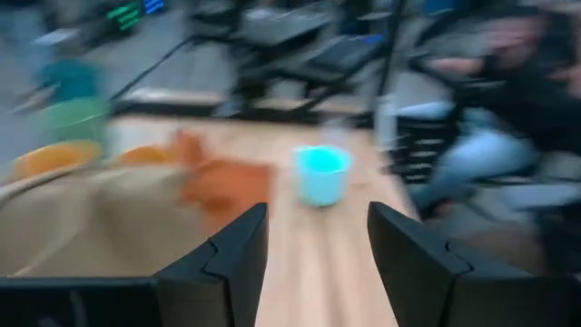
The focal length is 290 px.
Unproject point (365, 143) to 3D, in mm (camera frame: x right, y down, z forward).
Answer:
(194, -62, 786)

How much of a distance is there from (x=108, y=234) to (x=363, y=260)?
0.362 meters

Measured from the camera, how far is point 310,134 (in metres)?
0.795

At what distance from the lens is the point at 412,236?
0.249 feet

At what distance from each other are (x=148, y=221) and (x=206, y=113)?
546 millimetres

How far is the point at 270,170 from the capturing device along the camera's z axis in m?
0.632

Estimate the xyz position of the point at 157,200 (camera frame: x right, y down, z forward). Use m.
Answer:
(-0.142, 0.036, 0.307)

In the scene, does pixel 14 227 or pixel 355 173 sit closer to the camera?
pixel 14 227

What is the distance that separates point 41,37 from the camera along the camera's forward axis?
2.981m

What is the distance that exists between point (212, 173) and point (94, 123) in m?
0.225

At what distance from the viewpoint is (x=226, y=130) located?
0.773m

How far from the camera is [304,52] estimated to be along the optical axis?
1.176 meters

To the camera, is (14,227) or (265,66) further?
(265,66)

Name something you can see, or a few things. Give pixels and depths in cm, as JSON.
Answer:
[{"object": "table", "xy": [300, 245], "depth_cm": 49.0}]

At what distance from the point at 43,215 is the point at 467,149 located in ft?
3.456

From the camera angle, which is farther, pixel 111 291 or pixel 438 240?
pixel 438 240

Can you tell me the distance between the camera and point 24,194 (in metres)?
0.282

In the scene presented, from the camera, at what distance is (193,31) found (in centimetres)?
111.1
